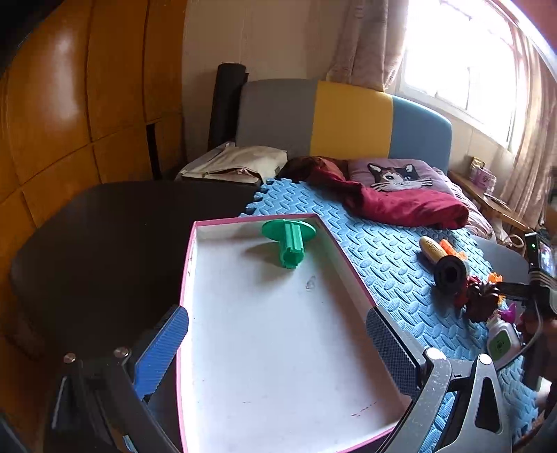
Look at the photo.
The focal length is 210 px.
What's the as-the-crow-flies distance from the spot at <135, 253> to the spot at <194, 106>, in centimeters? Just the number. 128.5
is the spot at <376, 219> more distant from the lens than the spot at <135, 253>
(yes/no) yes
Give me the direct distance from the spot at <403, 236> to the spot at <376, 219>. I need it in centimeters. Just the number. 6.3
Estimate the distance from the camera to the spot at <369, 149>. I need it in centimeters. Just the number. 85.6
Which is nearer to the camera, would you say: the spot at <386, 358> or the spot at <403, 236>? spot at <386, 358>
Taking depth into account, what's the distance between the spot at <369, 149> and the spot at <406, 235>, in centimeters? Just the number. 67.6
Checking: how far is the spot at <194, 106> from my camera right now, in centimeters? Just the number. 112.7
